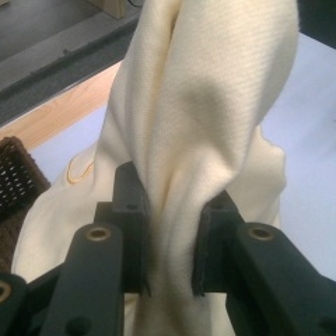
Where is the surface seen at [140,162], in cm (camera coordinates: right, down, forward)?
(-0.8, -0.1, 8.9)

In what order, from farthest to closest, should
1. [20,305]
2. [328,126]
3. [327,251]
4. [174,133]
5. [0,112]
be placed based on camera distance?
[0,112] > [328,126] > [327,251] > [174,133] > [20,305]

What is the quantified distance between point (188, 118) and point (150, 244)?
0.127 ft

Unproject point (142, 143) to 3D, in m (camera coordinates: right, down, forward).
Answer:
(-0.008, -0.007, 0.088)

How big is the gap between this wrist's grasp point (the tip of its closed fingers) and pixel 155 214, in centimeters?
2.5

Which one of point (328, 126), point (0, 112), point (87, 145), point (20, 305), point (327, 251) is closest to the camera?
point (20, 305)

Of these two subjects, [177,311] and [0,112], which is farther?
[0,112]

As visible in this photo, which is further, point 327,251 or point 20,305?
point 327,251

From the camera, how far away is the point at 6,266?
1.148ft

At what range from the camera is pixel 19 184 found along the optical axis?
37.6 centimetres

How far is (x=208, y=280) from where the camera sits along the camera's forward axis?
84 millimetres

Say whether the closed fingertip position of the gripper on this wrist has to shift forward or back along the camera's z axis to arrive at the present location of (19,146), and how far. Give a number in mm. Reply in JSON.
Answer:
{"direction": "forward", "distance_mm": 206}

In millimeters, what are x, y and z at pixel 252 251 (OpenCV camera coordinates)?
(18, 18, 69)

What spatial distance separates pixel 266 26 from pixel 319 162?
0.463m

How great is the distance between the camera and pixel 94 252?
0.064 metres

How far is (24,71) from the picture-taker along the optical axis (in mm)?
1465

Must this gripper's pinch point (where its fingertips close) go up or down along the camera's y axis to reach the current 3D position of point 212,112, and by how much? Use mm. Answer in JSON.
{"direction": "up", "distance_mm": 21}

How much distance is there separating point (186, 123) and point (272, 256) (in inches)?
1.45

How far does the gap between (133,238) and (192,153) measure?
1.08 inches

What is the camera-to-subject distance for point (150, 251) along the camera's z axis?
0.299 ft

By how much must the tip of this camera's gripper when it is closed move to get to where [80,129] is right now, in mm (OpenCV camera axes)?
(-141, -72, 379)

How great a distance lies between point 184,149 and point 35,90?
1.539 m

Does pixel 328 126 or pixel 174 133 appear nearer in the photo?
pixel 174 133

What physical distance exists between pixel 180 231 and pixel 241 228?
16 millimetres

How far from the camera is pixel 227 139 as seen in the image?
7.8cm

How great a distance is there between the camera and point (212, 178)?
81 mm

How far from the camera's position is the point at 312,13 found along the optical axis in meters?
0.698
